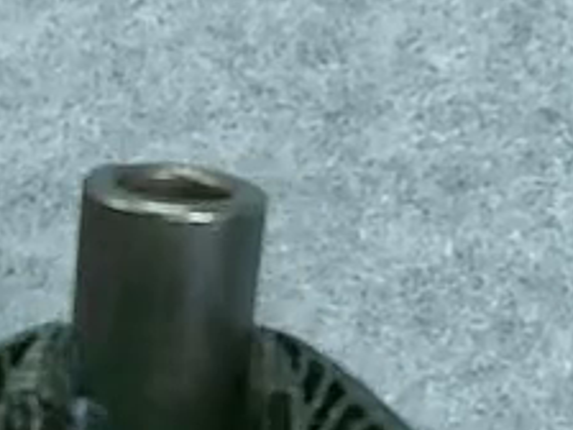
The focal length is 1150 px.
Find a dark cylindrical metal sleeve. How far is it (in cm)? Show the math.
Pixel: (170, 252)
Opposite edges: (73, 347), (246, 364)
Size in pixels = sqrt((246 - 73)^2 + (364 - 347)^2) = 174 px
Physical size: about 1.8 cm
Distance = focal length * physical size / size in pixels = 1150 * 1.8 / 174 = 11.9 cm
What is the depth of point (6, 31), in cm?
22.9
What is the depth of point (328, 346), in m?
0.203
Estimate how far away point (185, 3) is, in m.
0.226
